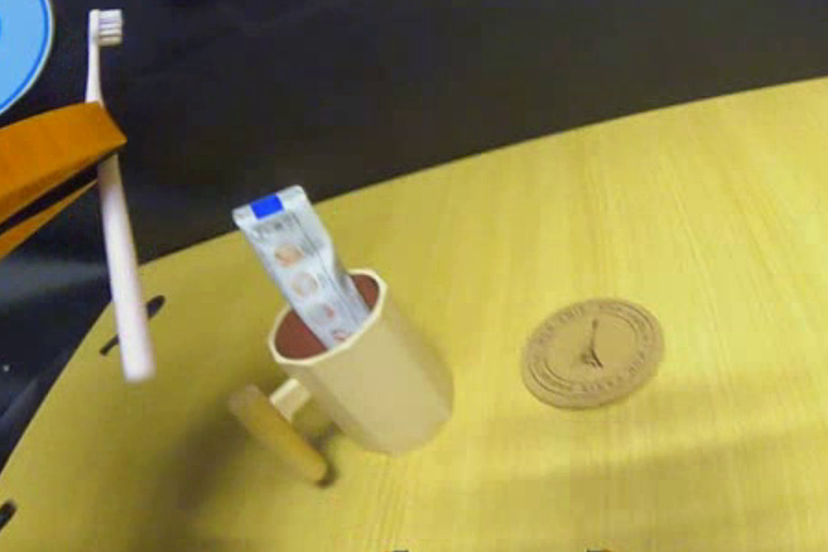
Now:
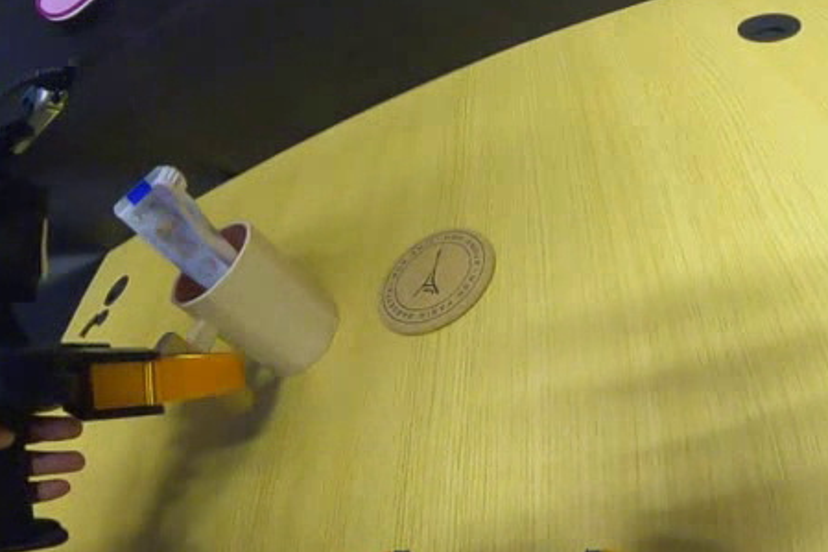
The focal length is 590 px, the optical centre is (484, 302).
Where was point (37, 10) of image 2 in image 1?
out of view
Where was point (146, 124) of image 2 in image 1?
[229, 130]
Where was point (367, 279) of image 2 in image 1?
[501, 339]
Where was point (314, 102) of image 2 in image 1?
[420, 138]
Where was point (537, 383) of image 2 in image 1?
[732, 471]
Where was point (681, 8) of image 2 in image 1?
[809, 98]
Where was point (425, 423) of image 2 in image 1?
[595, 509]
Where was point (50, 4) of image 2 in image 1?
out of view
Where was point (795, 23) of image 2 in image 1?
out of view
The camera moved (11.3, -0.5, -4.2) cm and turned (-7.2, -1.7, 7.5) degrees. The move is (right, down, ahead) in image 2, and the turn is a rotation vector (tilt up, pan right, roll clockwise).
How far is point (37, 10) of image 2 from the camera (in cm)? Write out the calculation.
In image 1: out of view, so can't triangulate
Depth by eye ≈ 39.9 cm
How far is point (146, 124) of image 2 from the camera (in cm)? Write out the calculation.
In image 1: (229, 130)
Lens distortion: too large to triangulate
Depth by eye ≈ 59.4 cm
